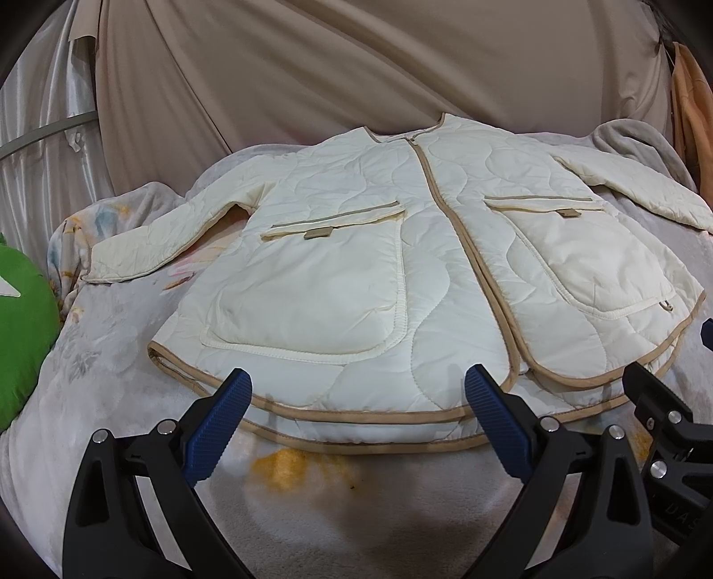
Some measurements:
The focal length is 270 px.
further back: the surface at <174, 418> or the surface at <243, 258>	The surface at <243, 258>.
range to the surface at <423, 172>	349 mm.
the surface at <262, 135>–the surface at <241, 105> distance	87 mm.
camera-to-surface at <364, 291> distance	181 mm.
